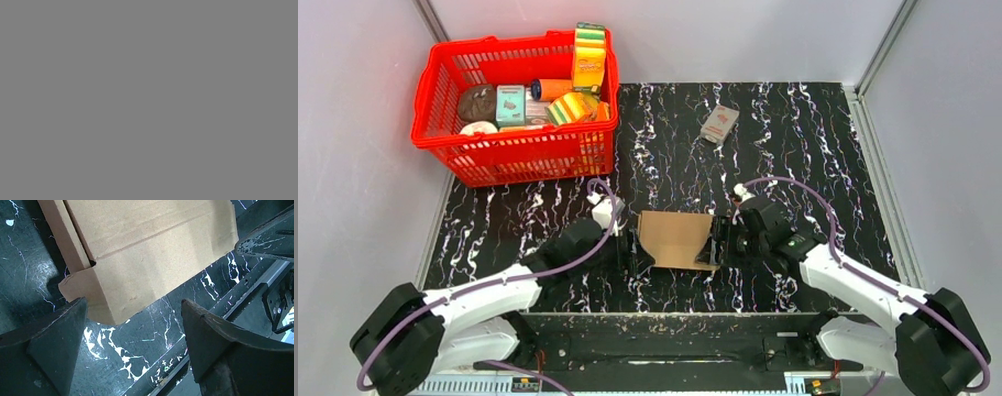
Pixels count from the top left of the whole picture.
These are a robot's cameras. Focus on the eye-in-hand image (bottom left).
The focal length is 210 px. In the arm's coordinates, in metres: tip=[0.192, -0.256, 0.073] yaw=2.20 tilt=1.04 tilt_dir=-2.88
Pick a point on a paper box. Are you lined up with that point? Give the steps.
Paper box: pixel (134, 227)
Going straight down, the gripper lands at: (128, 302)
Offset right in the picture: about 0.004 m
Offset up in the picture: about 0.058 m
Picture right, in the arm's axes = (cos(yaw), sin(yaw)) = (cos(2.20), sin(2.20)) = (-0.589, 0.808)
Picture up, in the arm's axes = (-sin(yaw), cos(yaw)) = (-0.808, -0.589)
Move = offset right * picture right + offset up * picture up = 0.004 * (-0.589, 0.808) + 0.058 * (-0.808, -0.589) = (-0.049, -0.031) m
New position = tip + move = (0.192, -0.256) + (-0.049, -0.031) = (0.143, -0.287) m
Length of the move = sqrt((-0.049)^2 + (-0.031)^2) = 0.058 m
Lined up (within 0.02 m)? 0.058 >= 0.02, so no
